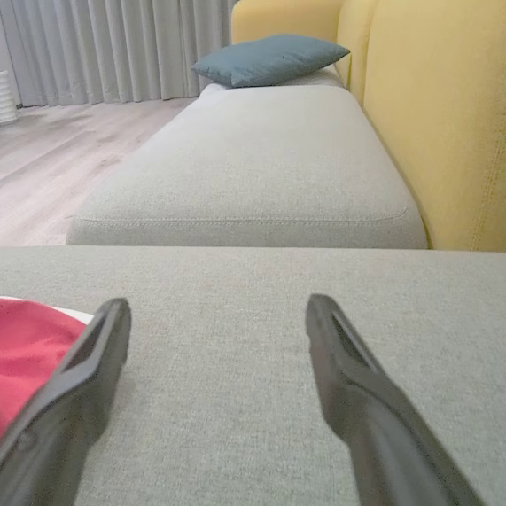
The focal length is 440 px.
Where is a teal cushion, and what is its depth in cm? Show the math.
Pixel: (265, 61)
Endpoints: (205, 76), (337, 45)
Size in pixels = sqrt((337 - 205)**2 + (76 - 45)**2) = 136 px
Actual size ~ 50.9 cm
Depth = focal length * actual size / size in pixels = 440 * 50.9 / 136 = 164.7 cm
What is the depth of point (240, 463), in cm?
23.4
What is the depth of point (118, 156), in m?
2.251
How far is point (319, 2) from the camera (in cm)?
246.0
